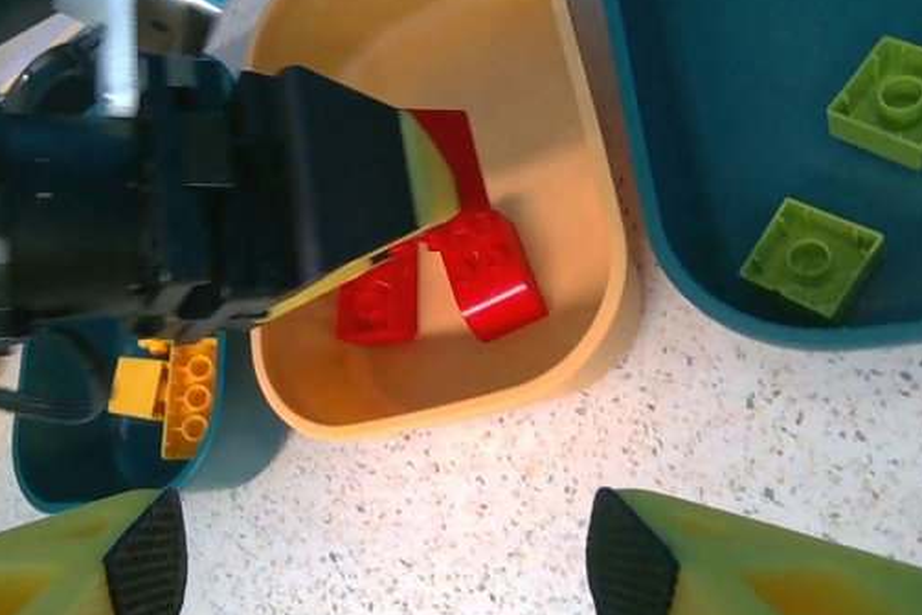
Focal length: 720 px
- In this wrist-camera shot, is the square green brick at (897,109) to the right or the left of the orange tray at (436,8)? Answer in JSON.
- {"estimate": "right"}
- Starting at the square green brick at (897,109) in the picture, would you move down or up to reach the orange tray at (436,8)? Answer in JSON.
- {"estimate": "up"}
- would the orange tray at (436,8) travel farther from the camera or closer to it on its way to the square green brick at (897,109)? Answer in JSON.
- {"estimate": "closer"}
